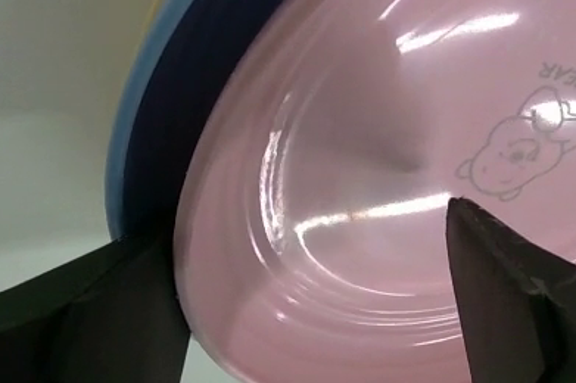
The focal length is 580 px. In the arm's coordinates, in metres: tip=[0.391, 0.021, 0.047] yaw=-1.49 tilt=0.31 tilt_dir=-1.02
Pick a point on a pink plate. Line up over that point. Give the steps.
Pink plate: pixel (519, 80)
Where the gripper would land: (318, 194)
Gap right in the picture ≈ 0.058 m
Gap up in the picture ≈ 0.021 m
Picture right, in the arm's axes = (cos(yaw), sin(yaw)) = (cos(-1.49), sin(-1.49)) = (0.081, -0.997)
Picture up, in the arm's axes = (-sin(yaw), cos(yaw)) = (0.997, 0.081)
Move = gap right × picture right + gap up × picture up = 0.058 × (0.081, -0.997) + 0.021 × (0.997, 0.081) = (0.026, -0.056) m
New position = tip + move = (0.391, 0.021) + (0.026, -0.056) = (0.417, -0.035) m
Distance to move = √(0.026² + (-0.056)²) = 0.062 m
Lined up before the move (within 0.02 m)? 0.062 ≥ 0.02, so no
